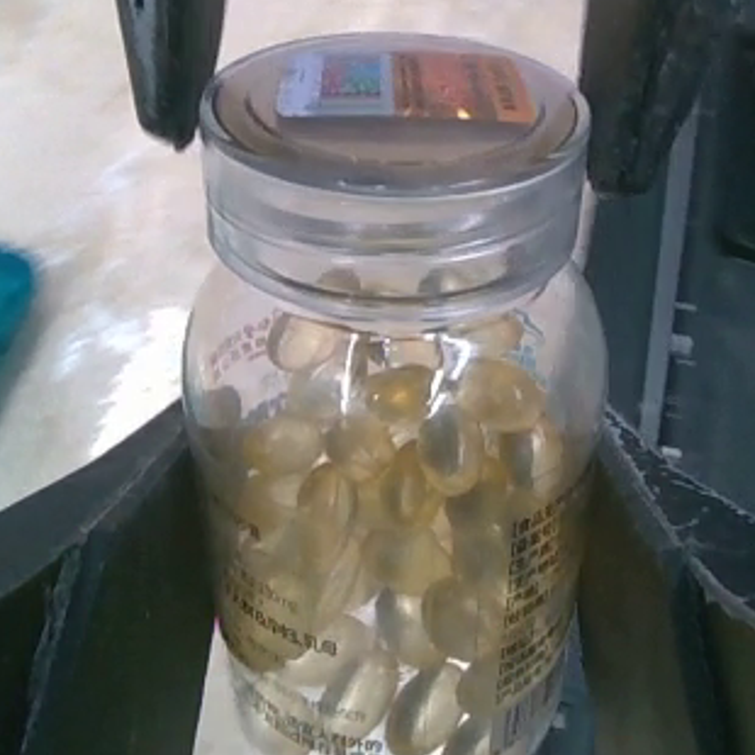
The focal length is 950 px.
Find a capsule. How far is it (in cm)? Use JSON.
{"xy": [424, 714], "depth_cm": 11.3}
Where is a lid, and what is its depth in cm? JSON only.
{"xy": [415, 161], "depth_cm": 8.6}
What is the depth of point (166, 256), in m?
0.310
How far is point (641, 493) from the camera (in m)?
0.102
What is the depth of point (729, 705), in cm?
6.4
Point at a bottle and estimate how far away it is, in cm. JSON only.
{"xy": [398, 349], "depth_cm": 9.4}
